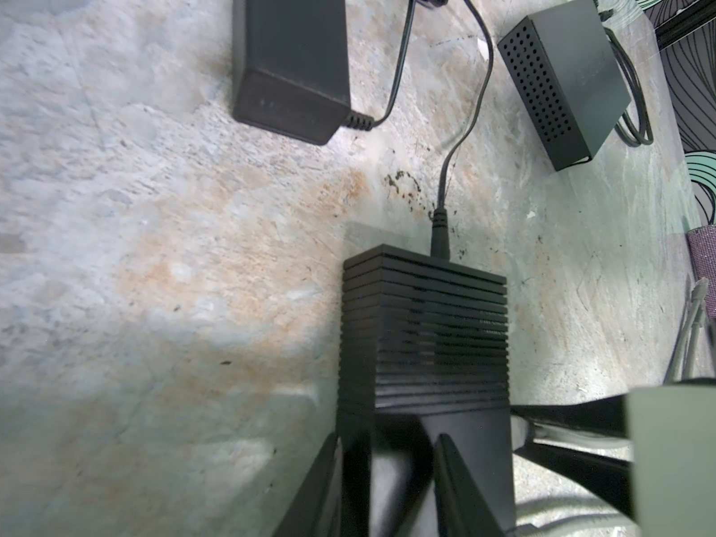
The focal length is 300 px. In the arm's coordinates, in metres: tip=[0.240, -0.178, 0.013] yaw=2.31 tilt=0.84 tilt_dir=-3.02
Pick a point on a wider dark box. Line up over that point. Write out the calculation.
Wider dark box: pixel (556, 49)
Going straight down, the gripper lands at: (382, 450)
Error right in the image: about 0.148 m
Error up in the image: about 0.218 m
Image right, in the arm's axes = (cos(yaw), sin(yaw)) = (cos(2.31), sin(2.31)) = (-0.674, 0.739)
Image up, in the arm's axes = (-sin(yaw), cos(yaw)) = (-0.739, -0.674)
Move = error right * image right + error up * image up = 0.148 * (-0.674, 0.739) + 0.218 * (-0.739, -0.674) = (-0.261, -0.038) m
Goal = tip + move = (0.240, -0.178) + (-0.261, -0.038) = (-0.021, -0.216) m
Distance to move = sqrt((-0.261)^2 + (-0.038)^2) = 0.264 m
Lined up before moving (within 0.02 m)? 0.264 >= 0.02, so no
